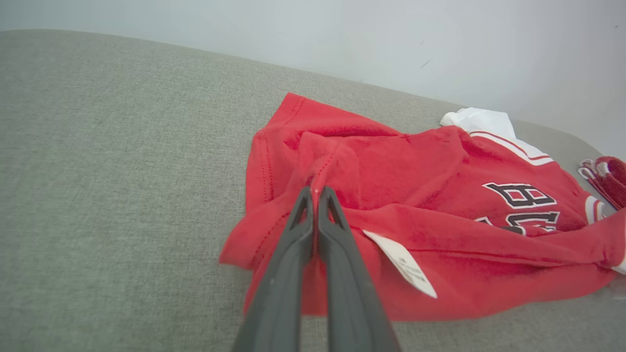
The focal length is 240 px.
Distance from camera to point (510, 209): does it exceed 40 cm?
No
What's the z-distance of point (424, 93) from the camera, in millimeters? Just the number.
532
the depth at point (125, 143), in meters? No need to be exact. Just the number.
0.15
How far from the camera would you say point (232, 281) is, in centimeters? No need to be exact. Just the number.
12
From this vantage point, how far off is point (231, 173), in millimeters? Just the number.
157
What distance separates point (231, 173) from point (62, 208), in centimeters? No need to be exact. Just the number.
9
